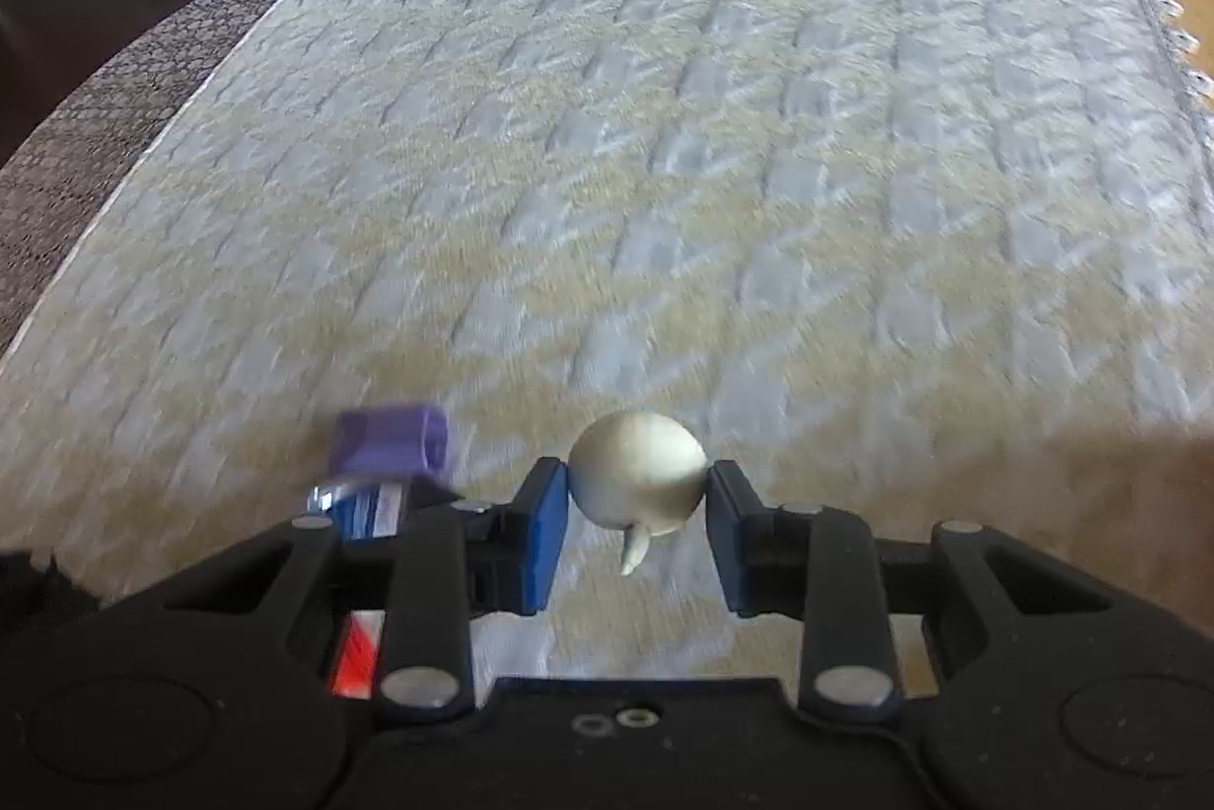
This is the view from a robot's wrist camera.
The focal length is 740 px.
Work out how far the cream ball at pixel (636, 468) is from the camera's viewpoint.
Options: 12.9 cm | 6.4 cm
12.9 cm

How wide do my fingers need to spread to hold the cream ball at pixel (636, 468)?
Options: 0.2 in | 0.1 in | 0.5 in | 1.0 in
1.0 in

